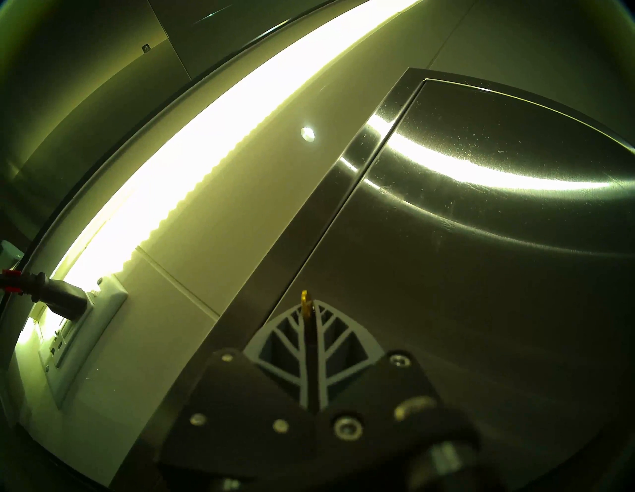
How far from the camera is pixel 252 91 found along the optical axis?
258 millimetres

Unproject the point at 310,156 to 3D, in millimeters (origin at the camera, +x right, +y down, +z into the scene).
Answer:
(-2, -74, 199)

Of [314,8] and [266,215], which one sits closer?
[266,215]

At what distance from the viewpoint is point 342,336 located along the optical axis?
0.089m

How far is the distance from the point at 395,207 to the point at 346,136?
0.092 meters

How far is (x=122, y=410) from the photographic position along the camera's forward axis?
0.116 metres

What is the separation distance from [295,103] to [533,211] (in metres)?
0.241

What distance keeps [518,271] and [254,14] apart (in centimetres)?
92.0

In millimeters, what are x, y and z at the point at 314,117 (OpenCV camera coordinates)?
(1, -125, 230)

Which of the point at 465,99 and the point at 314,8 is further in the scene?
the point at 314,8

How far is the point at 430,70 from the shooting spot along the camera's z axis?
8.93 inches

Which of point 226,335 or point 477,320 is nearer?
point 477,320

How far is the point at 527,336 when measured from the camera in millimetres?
84

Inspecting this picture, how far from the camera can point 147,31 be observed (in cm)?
61.8

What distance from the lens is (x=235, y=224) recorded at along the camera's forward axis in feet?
0.587

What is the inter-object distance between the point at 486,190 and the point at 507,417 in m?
0.121

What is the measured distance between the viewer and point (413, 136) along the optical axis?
0.177m

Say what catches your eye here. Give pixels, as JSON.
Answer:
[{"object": "key", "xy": [304, 298]}]
